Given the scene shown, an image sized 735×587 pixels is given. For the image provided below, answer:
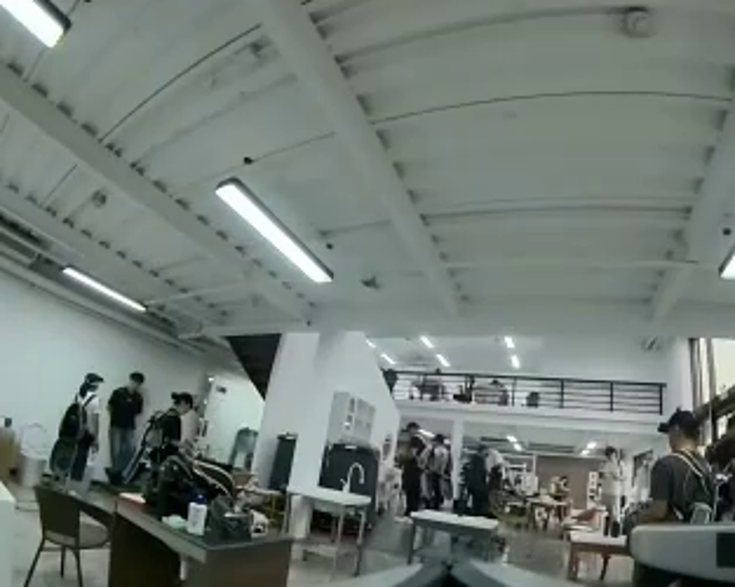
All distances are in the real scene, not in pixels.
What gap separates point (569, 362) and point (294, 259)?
4.18 m

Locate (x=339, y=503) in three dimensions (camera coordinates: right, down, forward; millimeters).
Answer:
(-324, 1867, 2860)

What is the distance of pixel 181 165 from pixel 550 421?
5.11 m

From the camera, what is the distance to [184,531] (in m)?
1.12

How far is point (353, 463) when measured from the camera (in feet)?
11.17

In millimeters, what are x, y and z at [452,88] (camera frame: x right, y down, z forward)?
(373, -1039, 1707)

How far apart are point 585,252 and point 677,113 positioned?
1298 millimetres

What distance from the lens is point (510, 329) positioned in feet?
10.81

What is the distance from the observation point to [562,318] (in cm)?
310.2

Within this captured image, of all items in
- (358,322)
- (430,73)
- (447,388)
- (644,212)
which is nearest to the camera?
(430,73)

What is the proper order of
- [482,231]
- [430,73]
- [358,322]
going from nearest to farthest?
1. [430,73]
2. [482,231]
3. [358,322]

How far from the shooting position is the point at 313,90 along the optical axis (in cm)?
167.3

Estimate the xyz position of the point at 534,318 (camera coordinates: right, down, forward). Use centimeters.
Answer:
(161.2, 18.8, 322.8)

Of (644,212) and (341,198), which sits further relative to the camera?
(341,198)

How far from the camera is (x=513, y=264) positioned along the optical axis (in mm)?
2708

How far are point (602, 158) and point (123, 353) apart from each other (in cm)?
564.9

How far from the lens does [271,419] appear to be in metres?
4.27

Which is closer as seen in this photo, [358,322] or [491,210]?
[491,210]

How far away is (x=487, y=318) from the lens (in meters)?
3.44

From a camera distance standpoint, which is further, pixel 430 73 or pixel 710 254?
pixel 710 254

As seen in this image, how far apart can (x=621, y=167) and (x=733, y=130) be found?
2.145ft

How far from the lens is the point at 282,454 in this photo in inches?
157.71

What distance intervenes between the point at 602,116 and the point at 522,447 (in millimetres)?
4508
